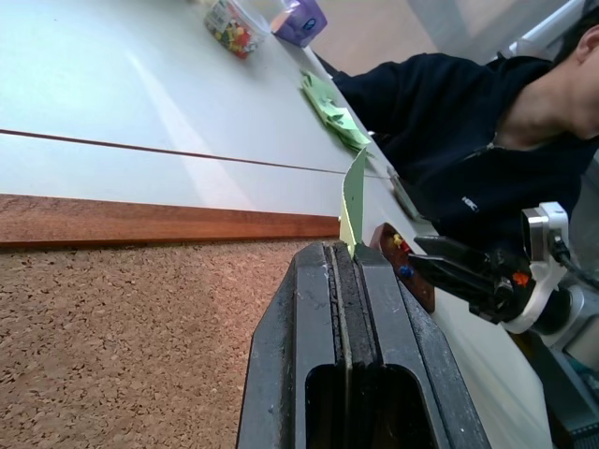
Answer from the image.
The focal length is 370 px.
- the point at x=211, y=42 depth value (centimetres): 36.4
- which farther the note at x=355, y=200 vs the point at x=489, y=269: point at x=489, y=269
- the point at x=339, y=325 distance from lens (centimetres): 6.5
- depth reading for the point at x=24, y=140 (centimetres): 14.9
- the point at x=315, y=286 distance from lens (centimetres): 7.3
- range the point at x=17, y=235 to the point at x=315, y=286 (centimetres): 10.6
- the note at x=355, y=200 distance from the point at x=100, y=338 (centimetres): 9.5
